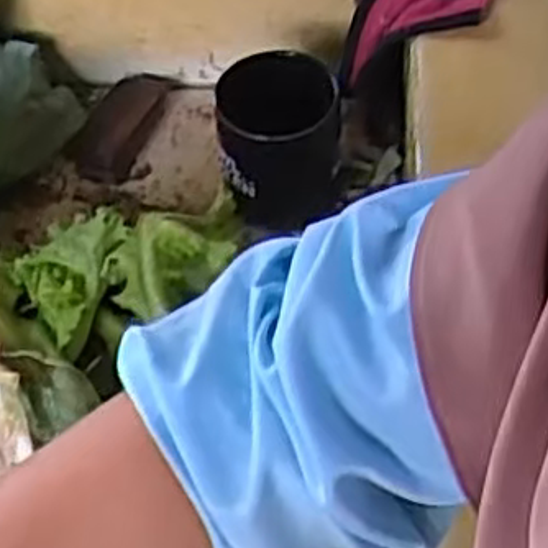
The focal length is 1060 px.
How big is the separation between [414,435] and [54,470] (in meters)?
0.14

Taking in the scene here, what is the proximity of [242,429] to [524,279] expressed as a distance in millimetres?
130

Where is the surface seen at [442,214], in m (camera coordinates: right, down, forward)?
(0.050, -0.018, 0.319)

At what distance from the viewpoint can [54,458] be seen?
403 millimetres

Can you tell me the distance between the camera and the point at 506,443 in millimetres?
295

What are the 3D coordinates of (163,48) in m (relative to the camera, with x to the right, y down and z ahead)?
(-0.082, -0.166, 0.780)

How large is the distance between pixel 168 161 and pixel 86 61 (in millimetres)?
105

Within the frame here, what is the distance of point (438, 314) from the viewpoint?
30.9cm

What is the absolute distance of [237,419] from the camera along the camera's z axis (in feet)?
1.26

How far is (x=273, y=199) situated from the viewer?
0.71 metres

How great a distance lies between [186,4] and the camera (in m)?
0.74

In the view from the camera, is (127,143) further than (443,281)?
Yes

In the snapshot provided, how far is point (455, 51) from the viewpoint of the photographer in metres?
0.61

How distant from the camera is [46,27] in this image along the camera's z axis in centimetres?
76.8

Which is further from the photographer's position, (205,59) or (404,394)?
(205,59)

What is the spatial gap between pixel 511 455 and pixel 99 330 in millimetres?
411

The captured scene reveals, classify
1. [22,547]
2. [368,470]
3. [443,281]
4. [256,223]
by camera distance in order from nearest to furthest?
[443,281] → [368,470] → [22,547] → [256,223]

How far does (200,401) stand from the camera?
38.0cm

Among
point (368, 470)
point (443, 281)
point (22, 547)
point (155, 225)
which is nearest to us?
point (443, 281)

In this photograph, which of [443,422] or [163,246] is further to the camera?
[163,246]

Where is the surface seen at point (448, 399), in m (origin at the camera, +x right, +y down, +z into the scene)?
(0.051, 0.037, 0.313)

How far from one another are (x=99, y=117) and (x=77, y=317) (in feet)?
0.65

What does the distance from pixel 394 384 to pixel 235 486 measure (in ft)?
0.25
